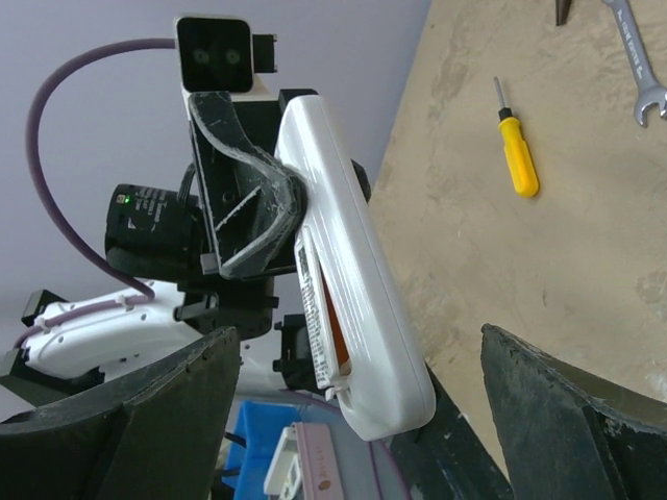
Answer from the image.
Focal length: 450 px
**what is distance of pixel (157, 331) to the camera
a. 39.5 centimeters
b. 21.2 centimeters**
a. 39.5 centimeters

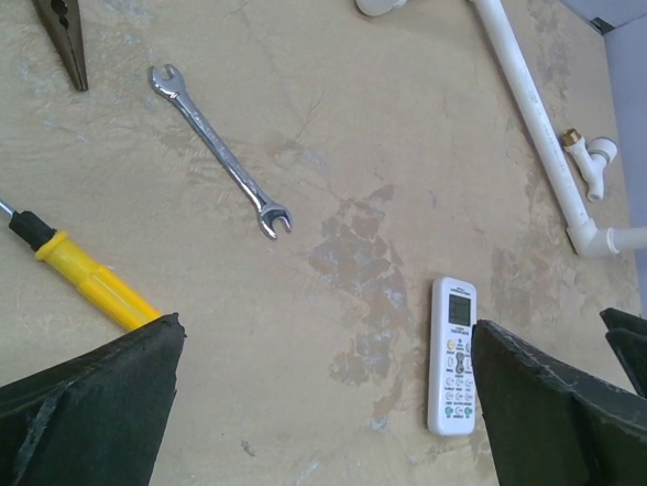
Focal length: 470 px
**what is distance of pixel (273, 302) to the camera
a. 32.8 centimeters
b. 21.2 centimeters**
a. 32.8 centimeters

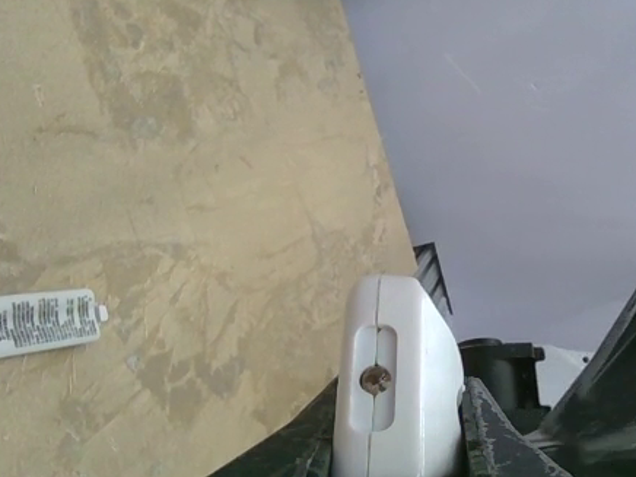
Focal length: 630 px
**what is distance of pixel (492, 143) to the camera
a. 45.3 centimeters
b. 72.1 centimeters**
b. 72.1 centimeters

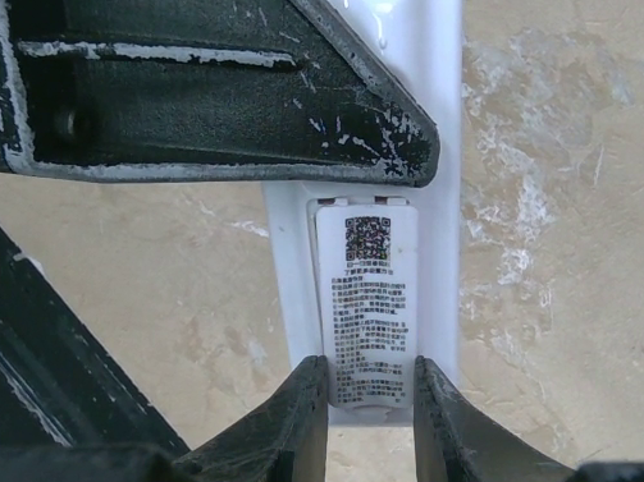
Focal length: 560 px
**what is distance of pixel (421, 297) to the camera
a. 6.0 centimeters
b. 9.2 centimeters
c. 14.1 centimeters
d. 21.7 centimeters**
c. 14.1 centimeters

